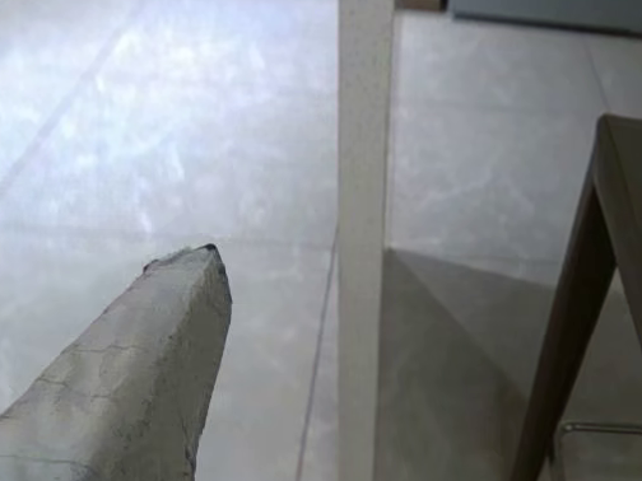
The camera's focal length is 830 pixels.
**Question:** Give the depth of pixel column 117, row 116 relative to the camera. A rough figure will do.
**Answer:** Estimated at 1.8m.

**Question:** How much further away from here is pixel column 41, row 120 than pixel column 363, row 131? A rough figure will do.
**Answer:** Pixel column 41, row 120 is 1.1m farther back.

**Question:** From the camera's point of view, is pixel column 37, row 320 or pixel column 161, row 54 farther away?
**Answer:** Pixel column 161, row 54 lies farther out.

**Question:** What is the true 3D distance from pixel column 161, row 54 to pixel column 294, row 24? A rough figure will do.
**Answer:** approx 0.4m

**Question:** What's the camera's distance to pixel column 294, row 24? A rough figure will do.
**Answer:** Roughly 2.2m.

